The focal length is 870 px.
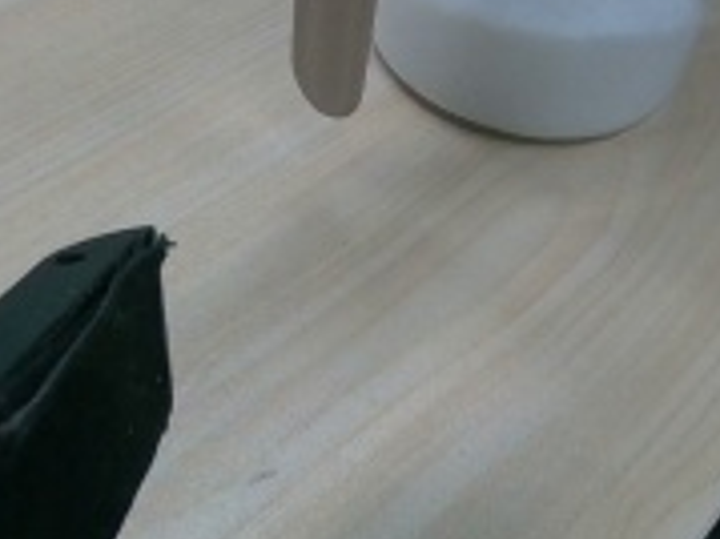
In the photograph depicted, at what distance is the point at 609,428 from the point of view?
0.502 ft

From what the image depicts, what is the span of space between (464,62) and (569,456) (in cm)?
8.2

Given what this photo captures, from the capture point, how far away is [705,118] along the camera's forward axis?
20.0cm

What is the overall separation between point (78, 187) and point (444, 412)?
0.086m

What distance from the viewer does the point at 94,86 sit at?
0.195 meters

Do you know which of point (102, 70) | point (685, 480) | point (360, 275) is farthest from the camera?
point (102, 70)

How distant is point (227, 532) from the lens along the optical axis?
139 millimetres

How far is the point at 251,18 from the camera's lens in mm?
212

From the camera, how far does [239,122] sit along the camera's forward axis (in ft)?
0.628

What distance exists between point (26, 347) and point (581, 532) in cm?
10.0

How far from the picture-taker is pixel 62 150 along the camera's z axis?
0.602 feet

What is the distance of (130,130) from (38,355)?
4.82 inches

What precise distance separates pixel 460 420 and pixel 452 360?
0.012 meters

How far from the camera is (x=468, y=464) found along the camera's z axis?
14.8 cm

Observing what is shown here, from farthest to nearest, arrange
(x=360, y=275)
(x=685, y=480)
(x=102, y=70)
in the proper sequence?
1. (x=102, y=70)
2. (x=360, y=275)
3. (x=685, y=480)

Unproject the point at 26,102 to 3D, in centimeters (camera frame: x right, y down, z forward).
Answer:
(-7.1, -3.6, 19.1)

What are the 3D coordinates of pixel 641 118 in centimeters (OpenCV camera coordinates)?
(6.6, -3.5, 19.8)

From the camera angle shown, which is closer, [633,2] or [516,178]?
[633,2]

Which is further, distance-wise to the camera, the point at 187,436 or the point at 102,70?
the point at 102,70

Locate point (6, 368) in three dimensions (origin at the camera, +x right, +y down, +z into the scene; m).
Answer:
(-0.027, 0.007, 0.070)

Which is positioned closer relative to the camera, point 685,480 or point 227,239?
point 685,480

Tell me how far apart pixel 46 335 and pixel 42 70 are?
5.45 inches

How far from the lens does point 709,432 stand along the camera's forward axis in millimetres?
153
